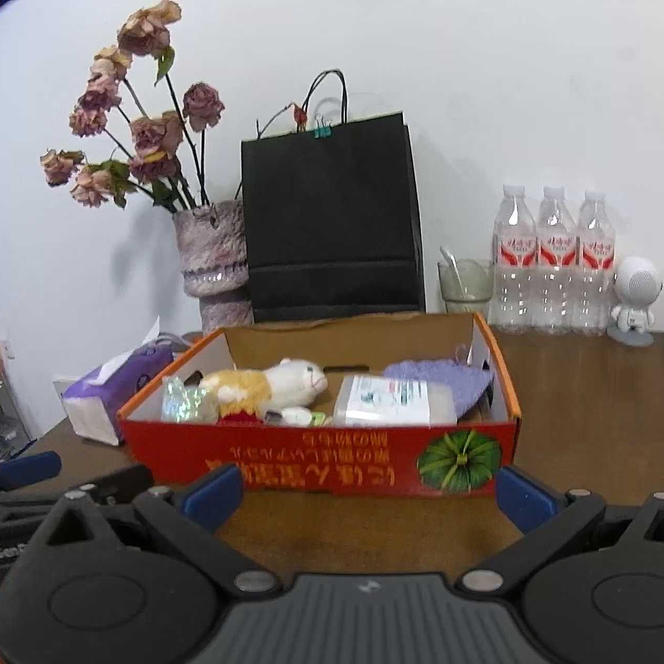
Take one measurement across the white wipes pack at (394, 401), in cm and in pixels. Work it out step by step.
True span ≈ 8.3 cm
Endpoints: (336, 401), (454, 401)
Span in the image = 454 - 336 = 118 px
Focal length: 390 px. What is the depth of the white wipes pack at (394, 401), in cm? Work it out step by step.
Depth = focal length × true span / span in the image = 390 × 8.3 / 118 = 27.4 cm
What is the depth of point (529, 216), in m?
0.493
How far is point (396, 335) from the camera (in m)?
0.457
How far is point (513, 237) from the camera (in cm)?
50.0
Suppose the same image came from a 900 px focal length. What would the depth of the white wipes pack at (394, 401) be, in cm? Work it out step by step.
Depth = focal length × true span / span in the image = 900 × 8.3 / 118 = 63.3 cm
